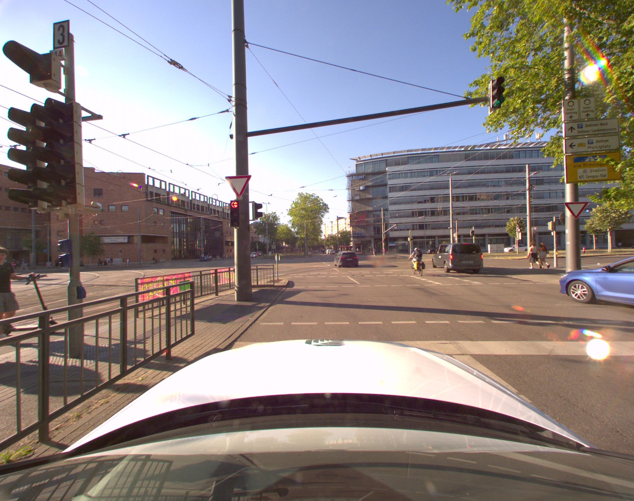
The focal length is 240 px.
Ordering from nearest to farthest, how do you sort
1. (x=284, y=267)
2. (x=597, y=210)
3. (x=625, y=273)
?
(x=625, y=273)
(x=284, y=267)
(x=597, y=210)

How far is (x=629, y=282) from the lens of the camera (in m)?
5.57

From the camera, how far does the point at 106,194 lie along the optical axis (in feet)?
171

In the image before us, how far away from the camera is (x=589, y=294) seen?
20.9 ft

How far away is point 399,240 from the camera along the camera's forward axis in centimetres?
6167

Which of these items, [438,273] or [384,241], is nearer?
[438,273]

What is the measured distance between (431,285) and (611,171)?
8806 mm

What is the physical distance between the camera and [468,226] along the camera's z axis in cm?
5747

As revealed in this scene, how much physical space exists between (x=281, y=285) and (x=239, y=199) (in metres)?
4.23

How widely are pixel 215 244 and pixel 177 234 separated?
43.7ft

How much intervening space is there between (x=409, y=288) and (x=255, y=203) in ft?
21.6

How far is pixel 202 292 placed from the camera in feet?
32.1

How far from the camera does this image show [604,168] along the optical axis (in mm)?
9909

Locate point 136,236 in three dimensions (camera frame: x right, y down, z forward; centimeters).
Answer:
(-4154, -280, 5317)

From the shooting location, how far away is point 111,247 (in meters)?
52.2

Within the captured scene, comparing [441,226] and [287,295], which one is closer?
[287,295]

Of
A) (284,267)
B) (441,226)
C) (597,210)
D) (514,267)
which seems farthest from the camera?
(441,226)

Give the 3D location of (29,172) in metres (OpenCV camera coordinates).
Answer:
(-3.99, -1.03, 3.24)

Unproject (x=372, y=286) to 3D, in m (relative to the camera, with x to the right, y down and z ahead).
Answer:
(2.14, 1.56, 10.01)

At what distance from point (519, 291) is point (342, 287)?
6.22m

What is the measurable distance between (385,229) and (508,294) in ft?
176

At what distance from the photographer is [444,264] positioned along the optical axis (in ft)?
50.9

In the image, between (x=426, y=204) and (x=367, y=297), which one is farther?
(x=426, y=204)
